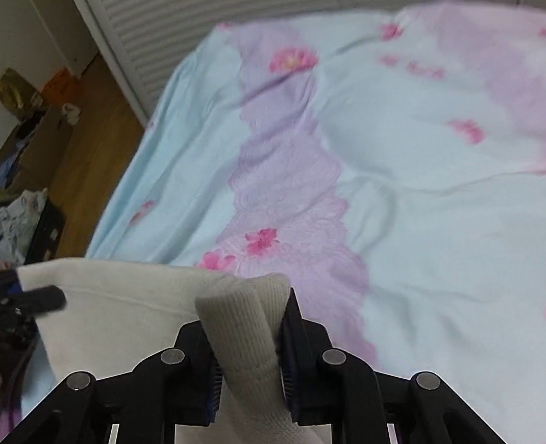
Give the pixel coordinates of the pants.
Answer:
(242,330)

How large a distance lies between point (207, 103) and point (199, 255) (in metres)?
0.264

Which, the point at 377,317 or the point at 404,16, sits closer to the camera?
the point at 377,317

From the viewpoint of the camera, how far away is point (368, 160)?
327 mm

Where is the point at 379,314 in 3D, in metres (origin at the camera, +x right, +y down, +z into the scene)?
(0.087, 0.075, 0.240)

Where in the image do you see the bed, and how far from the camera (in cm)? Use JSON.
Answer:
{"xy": [426, 177], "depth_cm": 29.5}

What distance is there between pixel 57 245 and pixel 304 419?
4.387ft

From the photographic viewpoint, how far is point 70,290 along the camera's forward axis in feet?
0.582

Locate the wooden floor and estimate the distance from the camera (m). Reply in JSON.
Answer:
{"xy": [94, 147], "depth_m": 1.393}

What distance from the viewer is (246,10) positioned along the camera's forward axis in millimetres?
923

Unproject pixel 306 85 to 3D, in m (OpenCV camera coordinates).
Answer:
(0.050, -0.193, 0.420)

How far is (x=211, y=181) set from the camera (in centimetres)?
36.7

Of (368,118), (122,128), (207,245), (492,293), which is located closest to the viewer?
(492,293)

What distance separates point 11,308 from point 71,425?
0.650ft

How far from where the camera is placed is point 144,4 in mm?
838

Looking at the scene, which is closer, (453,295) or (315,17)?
(453,295)

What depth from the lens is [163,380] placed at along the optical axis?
0.206 ft

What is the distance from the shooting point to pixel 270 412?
93mm

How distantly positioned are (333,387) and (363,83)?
41.4 cm

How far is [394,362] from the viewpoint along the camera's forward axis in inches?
8.50
